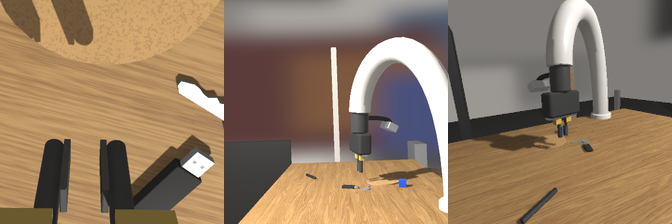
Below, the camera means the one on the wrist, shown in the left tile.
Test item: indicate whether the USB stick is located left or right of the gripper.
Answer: right
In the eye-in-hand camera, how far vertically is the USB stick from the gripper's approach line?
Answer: down: 42 millimeters
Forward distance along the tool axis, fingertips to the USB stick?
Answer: 29 millimeters
